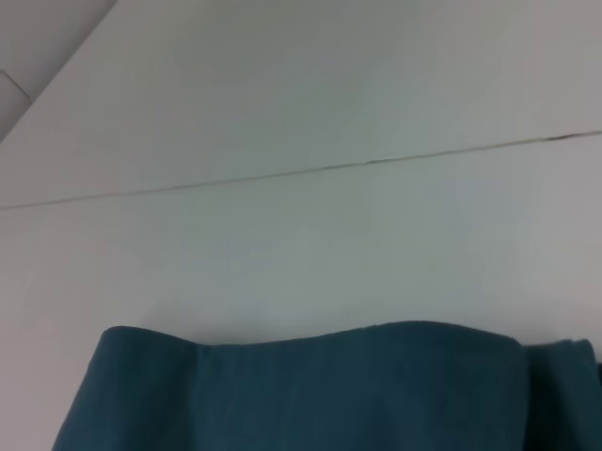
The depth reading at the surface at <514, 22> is 39.3 cm.
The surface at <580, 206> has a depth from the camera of 27.3 cm.
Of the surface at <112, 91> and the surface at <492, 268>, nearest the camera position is the surface at <492, 268>.
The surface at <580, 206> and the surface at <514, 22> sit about 17.8 cm from each other.
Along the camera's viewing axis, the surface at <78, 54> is 86.8 cm out.
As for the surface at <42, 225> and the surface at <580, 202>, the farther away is the surface at <42, 225>.
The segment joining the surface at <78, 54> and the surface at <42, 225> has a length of 43.0 cm.
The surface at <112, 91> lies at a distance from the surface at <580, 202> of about 57.2 cm.
